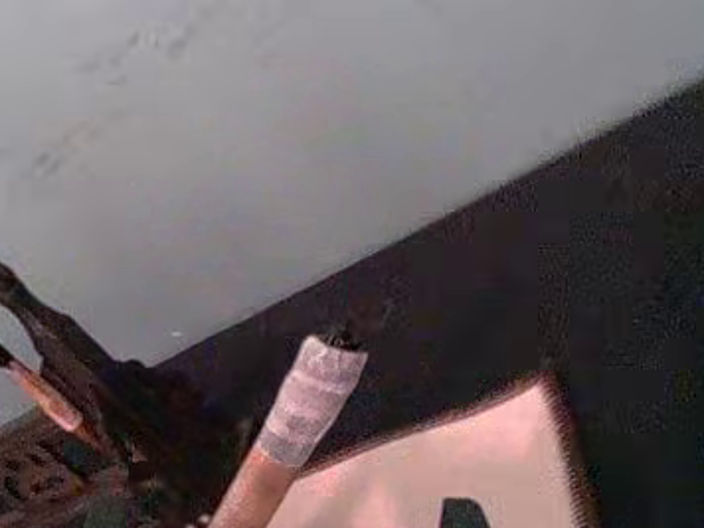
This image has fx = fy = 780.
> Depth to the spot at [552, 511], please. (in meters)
Around 0.270 meters.
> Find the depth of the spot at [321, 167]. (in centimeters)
That's 44.1 centimeters.
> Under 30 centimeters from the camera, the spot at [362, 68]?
nope
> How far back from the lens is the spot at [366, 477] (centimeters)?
Somewhere near 33.1 centimeters.
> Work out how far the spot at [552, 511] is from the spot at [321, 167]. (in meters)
Roughly 0.236 meters in a straight line.
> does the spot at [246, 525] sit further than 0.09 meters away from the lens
yep
